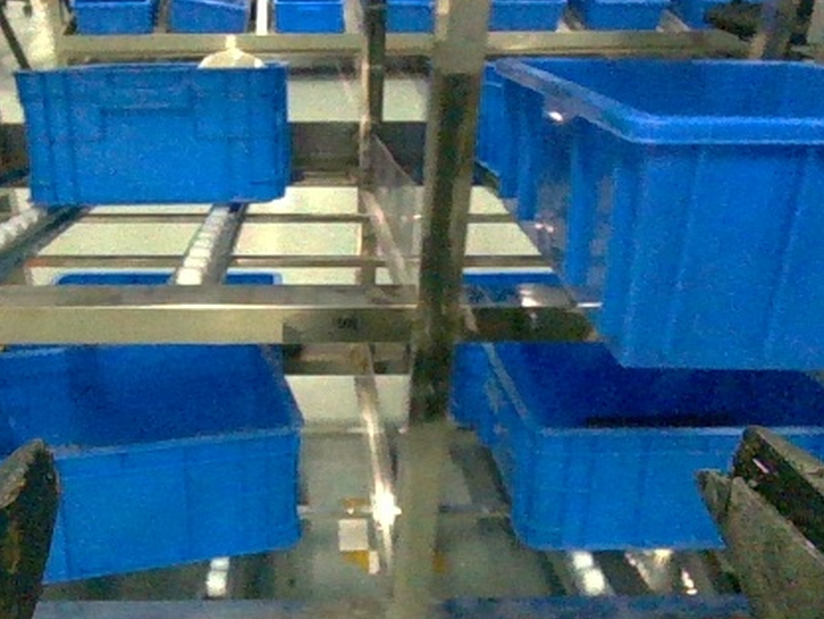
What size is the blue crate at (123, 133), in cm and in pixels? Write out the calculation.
Real size ≈ 31.1 cm
Edges: (29, 135), (288, 131)
Size in the image = √((288 - 29)² + (135 - 131)²) = 259 px
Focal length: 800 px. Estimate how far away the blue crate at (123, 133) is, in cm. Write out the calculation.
Distance = focal length × real size / size in the image = 800 × 31.1 / 259 = 96.1 cm
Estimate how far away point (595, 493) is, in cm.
96.6
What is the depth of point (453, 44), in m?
0.57
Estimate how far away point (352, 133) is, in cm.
137.1
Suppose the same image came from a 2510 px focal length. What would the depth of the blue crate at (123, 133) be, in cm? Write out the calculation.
Distance = focal length × real size / size in the image = 2510 × 31.1 / 259 = 301.4 cm
